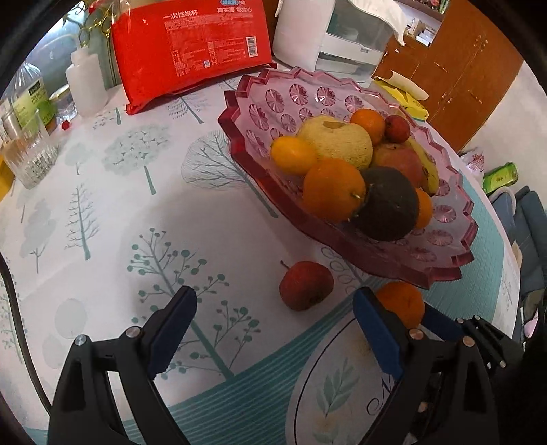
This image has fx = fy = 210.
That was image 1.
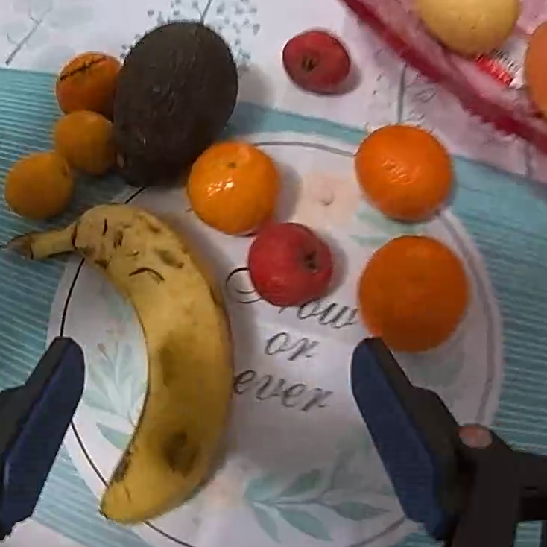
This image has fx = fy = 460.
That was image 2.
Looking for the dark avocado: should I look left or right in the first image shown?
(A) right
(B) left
A

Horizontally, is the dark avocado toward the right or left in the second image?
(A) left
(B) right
A

